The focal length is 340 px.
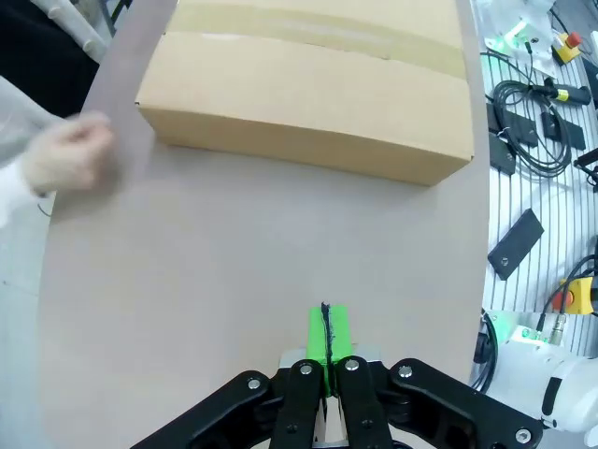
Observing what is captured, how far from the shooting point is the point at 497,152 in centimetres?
57.4

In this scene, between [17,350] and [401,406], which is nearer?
[401,406]

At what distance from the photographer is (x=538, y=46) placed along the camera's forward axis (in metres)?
0.604

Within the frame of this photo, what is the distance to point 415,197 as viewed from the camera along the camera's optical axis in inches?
16.17

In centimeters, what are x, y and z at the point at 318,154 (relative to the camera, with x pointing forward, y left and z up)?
(37.1, -2.3, 8.2)

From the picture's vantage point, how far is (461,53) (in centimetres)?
33.5

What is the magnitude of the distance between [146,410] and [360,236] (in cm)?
34.8

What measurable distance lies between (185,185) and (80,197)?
153 mm

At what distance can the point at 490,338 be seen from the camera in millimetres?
505

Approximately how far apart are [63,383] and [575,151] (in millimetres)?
1097

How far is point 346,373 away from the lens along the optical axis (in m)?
0.099

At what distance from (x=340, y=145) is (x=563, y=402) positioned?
453 millimetres

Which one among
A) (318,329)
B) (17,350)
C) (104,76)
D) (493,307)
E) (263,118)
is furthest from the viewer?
(17,350)

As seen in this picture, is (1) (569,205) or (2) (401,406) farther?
(1) (569,205)

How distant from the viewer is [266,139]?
1.145 feet

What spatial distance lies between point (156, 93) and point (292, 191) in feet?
0.632

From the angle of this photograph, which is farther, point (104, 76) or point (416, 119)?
point (104, 76)

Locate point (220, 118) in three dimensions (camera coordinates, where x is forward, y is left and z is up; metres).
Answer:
(0.311, 0.075, 0.107)

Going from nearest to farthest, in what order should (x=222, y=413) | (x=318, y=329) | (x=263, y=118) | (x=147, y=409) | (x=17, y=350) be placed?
(x=222, y=413), (x=318, y=329), (x=263, y=118), (x=147, y=409), (x=17, y=350)

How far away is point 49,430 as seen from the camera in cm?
33.9

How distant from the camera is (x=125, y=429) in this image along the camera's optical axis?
35.0cm

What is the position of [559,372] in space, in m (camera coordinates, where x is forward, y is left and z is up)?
(0.349, -0.375, -0.206)

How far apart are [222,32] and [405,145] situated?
0.226 meters
